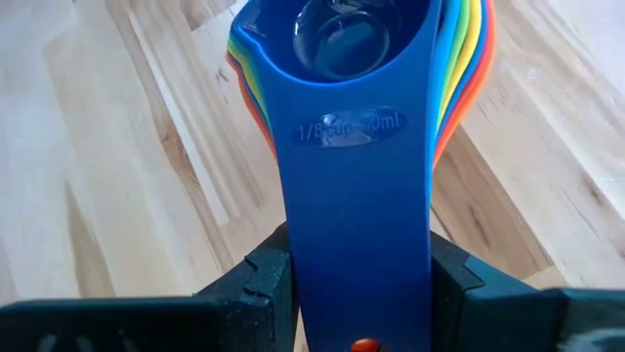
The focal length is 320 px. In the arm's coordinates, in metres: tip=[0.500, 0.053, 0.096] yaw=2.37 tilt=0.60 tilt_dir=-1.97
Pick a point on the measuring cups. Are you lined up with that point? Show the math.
Measuring cups: at (356, 117)
Where the gripper would land if it went straight down: (348, 231)
Error right in the picture ≈ 0.008 m
Error up in the picture ≈ 0.025 m
Picture right, in the arm's axes = (cos(yaw), sin(yaw)) = (cos(2.37), sin(2.37)) = (-0.717, 0.697)
Picture up, in the arm's axes = (-sin(yaw), cos(yaw)) = (-0.697, -0.717)
Move = error right × picture right + error up × picture up = 0.008 × (-0.717, 0.697) + 0.025 × (-0.697, -0.717) = (-0.023, -0.012) m
Goal = tip + move = (0.500, 0.053) + (-0.023, -0.012) = (0.477, 0.041) m
Distance to move = √((-0.023)² + (-0.012)²) = 0.026 m
Lined up (within 0.02 m)? 0.026 ≥ 0.02, so no
